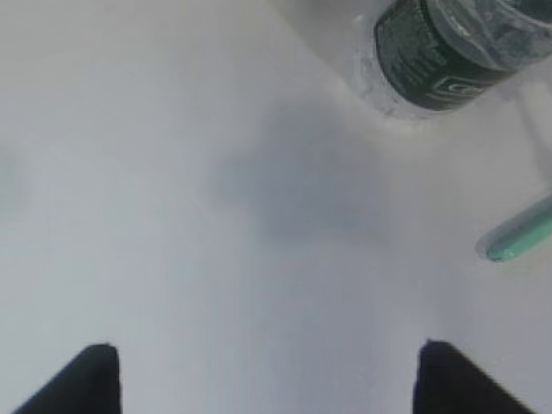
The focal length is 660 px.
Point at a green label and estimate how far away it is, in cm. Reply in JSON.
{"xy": [425, 69], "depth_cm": 27.6}
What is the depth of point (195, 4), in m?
0.324
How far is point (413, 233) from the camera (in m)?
0.329
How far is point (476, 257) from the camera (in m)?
0.333
